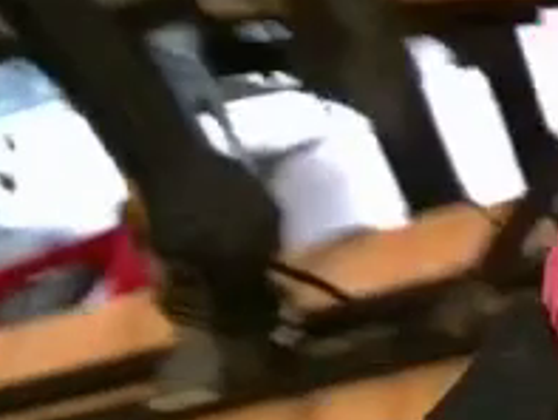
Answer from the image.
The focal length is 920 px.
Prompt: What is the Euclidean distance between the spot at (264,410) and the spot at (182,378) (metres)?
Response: 0.074 metres

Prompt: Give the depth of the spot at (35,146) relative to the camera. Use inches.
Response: 152.5 inches

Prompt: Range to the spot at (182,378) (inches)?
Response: 27.9 inches

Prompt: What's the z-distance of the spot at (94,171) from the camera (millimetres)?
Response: 3471 millimetres

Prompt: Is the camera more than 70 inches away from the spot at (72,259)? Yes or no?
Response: yes

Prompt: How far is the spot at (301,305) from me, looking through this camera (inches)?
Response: 27.3 inches

